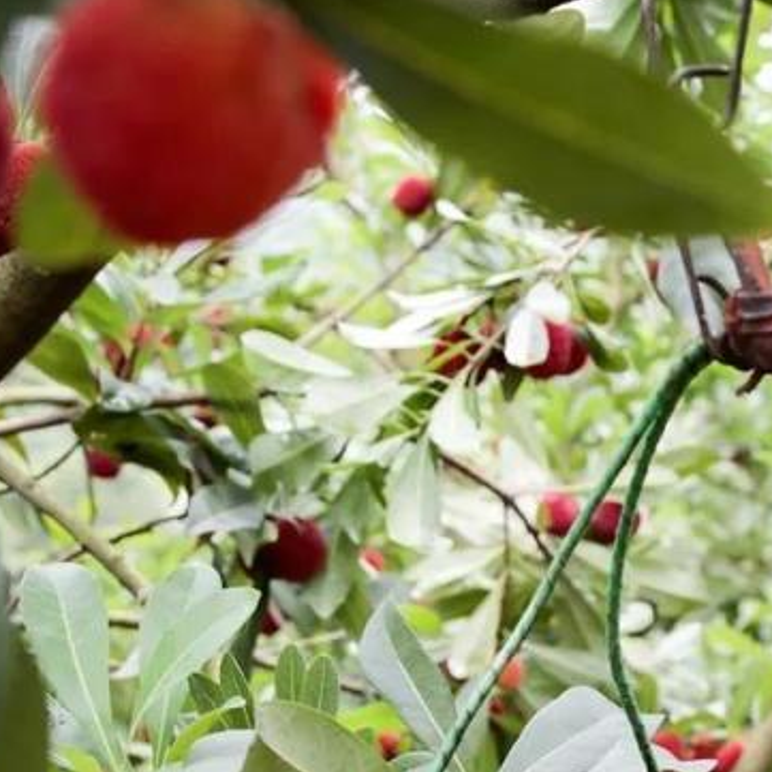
Operator: Could you estimate how far the green rope handle at 484,693 is from the camera in millimeters? Tell me briefly.
Robot: The camera is 450 millimetres from the green rope handle at 484,693.
Operator: Ranking the spot at pixel 343,584 and the dark green leaf at 535,110 by distance from the camera, which comes out farther? Tell me briefly.
Robot: The spot at pixel 343,584 is farther.
Operator: Report the depth value at the large red fruit on branch at 184,103. In millimeters, please. Tell me briefly.
Robot: About 249 millimetres from the camera.
